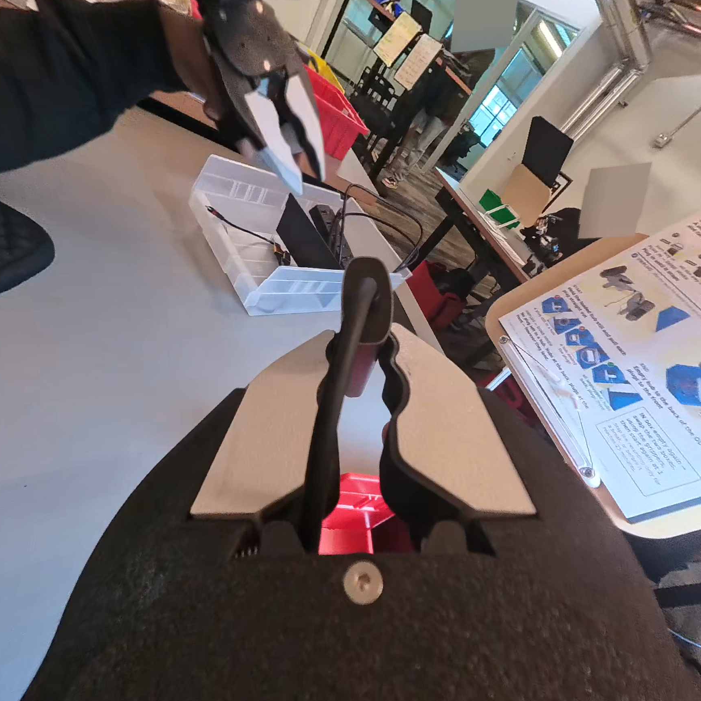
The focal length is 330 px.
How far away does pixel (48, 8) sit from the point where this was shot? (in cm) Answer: 27.2 centimetres.
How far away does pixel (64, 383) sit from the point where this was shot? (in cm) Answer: 28.8 centimetres.
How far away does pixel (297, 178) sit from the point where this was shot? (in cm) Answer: 33.8 centimetres.
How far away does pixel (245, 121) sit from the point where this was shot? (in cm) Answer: 29.5 centimetres.
